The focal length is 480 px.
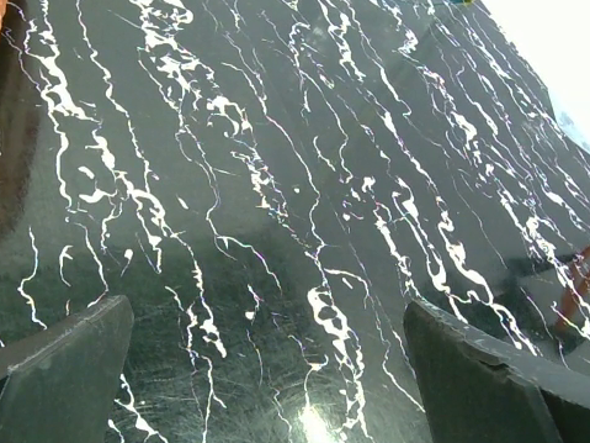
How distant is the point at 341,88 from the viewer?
0.517m

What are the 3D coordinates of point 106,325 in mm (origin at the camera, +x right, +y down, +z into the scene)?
(-50, 28, 124)

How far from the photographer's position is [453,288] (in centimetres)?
43.2

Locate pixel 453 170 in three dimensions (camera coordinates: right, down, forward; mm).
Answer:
(171, -54, 529)

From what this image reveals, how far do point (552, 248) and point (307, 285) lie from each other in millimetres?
324

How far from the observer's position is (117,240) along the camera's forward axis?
1.021ft

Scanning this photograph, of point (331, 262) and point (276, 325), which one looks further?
point (331, 262)

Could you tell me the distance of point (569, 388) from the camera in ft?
0.267

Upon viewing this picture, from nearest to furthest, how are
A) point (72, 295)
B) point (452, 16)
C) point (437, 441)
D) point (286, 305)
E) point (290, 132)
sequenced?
point (437, 441), point (72, 295), point (286, 305), point (290, 132), point (452, 16)

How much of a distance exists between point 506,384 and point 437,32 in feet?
2.270

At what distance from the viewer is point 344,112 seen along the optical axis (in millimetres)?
496

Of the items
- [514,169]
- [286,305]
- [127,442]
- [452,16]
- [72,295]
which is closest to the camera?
[127,442]

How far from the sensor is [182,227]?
13.34 inches

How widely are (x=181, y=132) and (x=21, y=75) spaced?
0.121 m

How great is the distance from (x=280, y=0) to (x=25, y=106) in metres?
0.328

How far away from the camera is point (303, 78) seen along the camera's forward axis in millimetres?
497

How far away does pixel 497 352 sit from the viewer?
9.9 centimetres

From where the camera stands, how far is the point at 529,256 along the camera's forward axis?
50.8cm

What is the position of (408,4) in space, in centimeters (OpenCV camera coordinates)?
(15.8, -30.4, 69.7)

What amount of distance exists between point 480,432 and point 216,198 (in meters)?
0.295

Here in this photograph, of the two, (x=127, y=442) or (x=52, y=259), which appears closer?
(x=127, y=442)

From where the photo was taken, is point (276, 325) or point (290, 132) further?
point (290, 132)

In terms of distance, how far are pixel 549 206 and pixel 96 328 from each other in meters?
0.582
